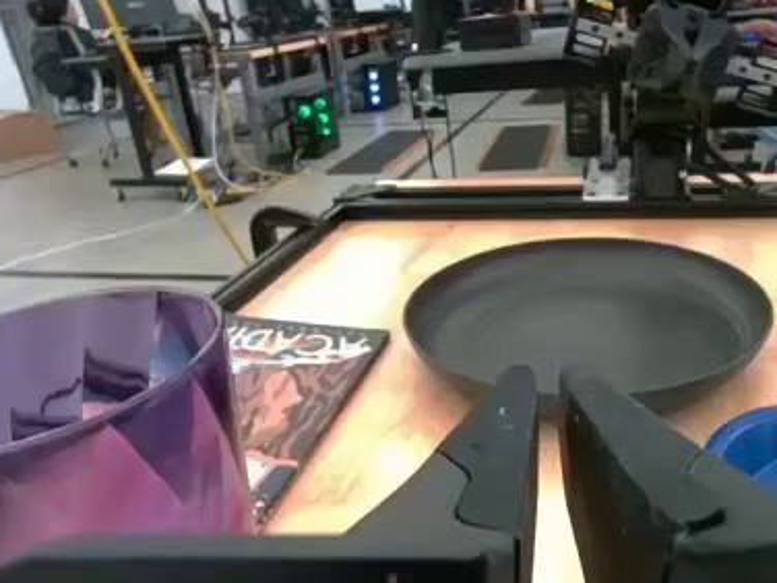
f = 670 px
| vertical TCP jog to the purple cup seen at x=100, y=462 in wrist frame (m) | down by 0.037 |
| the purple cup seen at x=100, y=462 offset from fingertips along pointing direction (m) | 0.037 |
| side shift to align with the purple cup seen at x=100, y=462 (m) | left by 0.101 |
